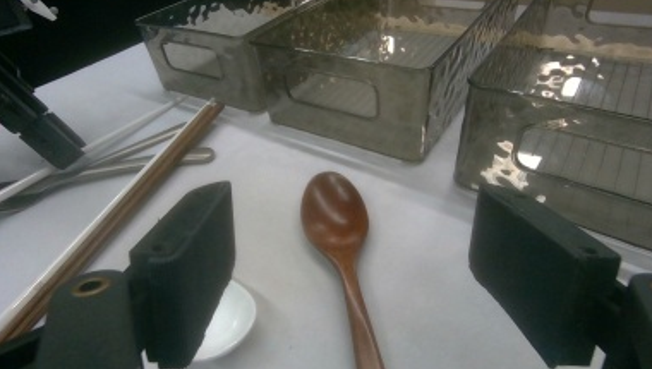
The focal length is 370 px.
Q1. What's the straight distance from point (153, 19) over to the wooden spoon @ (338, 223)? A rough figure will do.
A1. 316 millimetres

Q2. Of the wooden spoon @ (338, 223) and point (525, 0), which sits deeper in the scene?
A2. Point (525, 0)

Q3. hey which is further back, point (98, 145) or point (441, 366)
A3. Point (98, 145)

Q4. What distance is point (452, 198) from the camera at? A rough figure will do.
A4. 253 millimetres

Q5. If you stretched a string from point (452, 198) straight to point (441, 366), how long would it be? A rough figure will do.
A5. 114 millimetres

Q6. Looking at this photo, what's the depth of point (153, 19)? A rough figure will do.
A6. 383 millimetres

